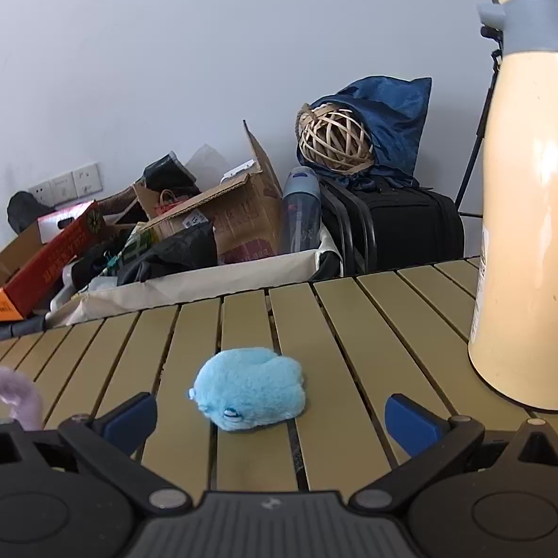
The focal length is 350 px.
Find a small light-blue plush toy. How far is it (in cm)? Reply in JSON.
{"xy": [243, 386], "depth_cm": 24.3}
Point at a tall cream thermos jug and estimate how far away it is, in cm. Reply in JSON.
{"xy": [552, 325], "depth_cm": 17.6}
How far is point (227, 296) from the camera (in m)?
0.466
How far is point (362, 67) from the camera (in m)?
0.796
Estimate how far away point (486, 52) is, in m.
0.756
